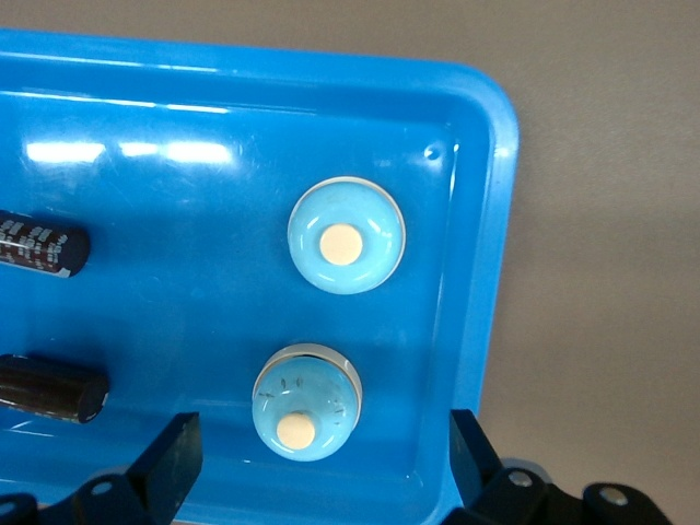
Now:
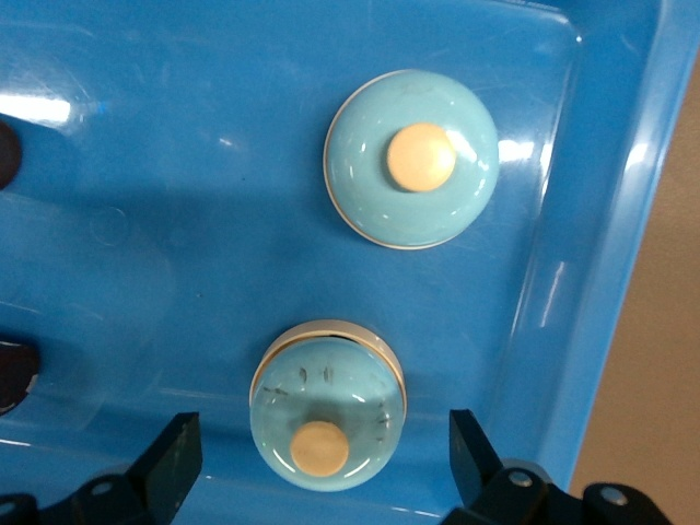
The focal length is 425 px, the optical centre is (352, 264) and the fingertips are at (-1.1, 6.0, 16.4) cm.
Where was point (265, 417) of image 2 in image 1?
[261, 413]
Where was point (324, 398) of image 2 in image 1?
[298, 398]
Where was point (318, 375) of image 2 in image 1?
[293, 383]
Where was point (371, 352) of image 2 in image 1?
[329, 364]
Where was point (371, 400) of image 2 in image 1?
[329, 398]
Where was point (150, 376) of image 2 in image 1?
[182, 390]
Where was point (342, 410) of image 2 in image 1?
[310, 405]
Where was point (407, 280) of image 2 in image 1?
[354, 312]
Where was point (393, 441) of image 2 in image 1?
[348, 424]
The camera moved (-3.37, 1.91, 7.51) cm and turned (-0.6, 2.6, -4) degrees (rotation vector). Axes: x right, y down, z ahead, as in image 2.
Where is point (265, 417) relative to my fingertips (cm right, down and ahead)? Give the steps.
Same point in image 1: (261, 413)
Lens distortion: small
With the camera's turn undone = (261, 413) rotated by (0.6, -2.6, 4) degrees = (231, 402)
Disparity in x = 231 - 265 = -34 px
Pixels from centre = 231 - 352 = -121 px
Depth = (focal length × move right - pixels from centre × move ahead) / disparity = (425 × (-3.37) - (-121) × 7.51) / (-34) = (-1432.25 - (-908.71)) / (-34) = -523.54 / (-34) = 15.4 cm
Right of the camera = (x - centre x) × depth / focal length = (265 - 352) × 15.4 / 425 = -3.2 cm
Down from the camera = (y - centre y) × depth / focal length = (417 - 264) × 15.4 / 425 = 5.5 cm
Offset = (right, down, depth) - fingertips = (-3.2, 5.5, 15.4) - (-1.1, 6.0, 16.4) = (-2.1, -0.5, -1.0) cm
If I closed now, would that point be between the fingertips? maybe
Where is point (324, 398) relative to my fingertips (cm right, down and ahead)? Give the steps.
Same point in image 1: (298, 398)
Lens distortion: small
With the camera's turn undone = (298, 398) rotated by (0.6, -2.6, 4) degrees = (269, 389)
Disparity in x = 269 - 324 = -55 px
Pixels from centre = 269 - 352 = -83 px
Depth = (focal length × move right - pixels from centre × move ahead) / disparity = (425 × (-3.37) - (-83) × 7.51) / (-55) = (-1432.25 - (-623.33)) / (-55) = -808.92 / (-55) = 14.7 cm
Right of the camera = (x - centre x) × depth / focal length = (324 - 352) × 14.7 / 425 = -1.0 cm
Down from the camera = (y - centre y) × depth / focal length = (398 - 264) × 14.7 / 425 = 4.6 cm
Offset = (right, down, depth) - fingertips = (-1.0, 4.6, 14.7) - (-1.1, 6.0, 16.4) = (0.1, -1.4, -1.7) cm
If I closed now, would that point be between the fingertips? maybe
